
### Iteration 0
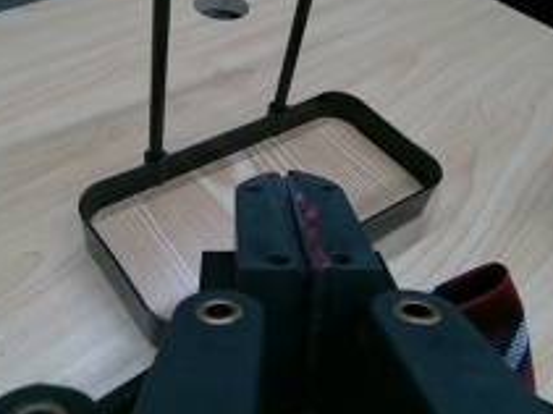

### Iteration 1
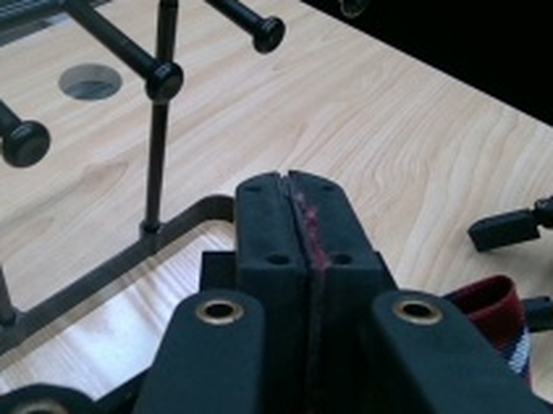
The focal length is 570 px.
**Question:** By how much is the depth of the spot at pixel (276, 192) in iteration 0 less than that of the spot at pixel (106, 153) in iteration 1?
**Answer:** 275 mm

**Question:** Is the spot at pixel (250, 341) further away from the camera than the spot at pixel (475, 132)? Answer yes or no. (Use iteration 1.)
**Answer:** no

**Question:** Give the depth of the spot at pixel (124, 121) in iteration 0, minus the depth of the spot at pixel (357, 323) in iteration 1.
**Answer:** 291 mm

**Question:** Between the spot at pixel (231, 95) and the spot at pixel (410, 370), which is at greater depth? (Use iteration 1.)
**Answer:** the spot at pixel (231, 95)

